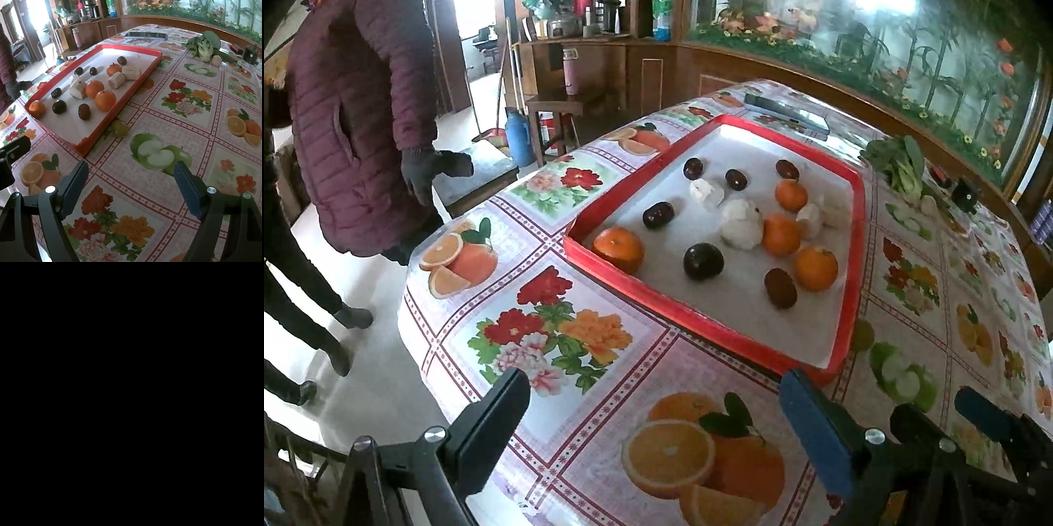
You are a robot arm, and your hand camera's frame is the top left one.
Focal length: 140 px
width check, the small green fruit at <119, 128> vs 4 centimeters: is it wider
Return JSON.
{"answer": false}
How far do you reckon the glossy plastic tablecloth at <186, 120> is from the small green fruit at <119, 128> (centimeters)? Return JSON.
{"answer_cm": 10.4}
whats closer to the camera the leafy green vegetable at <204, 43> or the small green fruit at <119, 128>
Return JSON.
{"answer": "small green fruit"}
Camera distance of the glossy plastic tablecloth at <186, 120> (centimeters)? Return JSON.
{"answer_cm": 19.8}
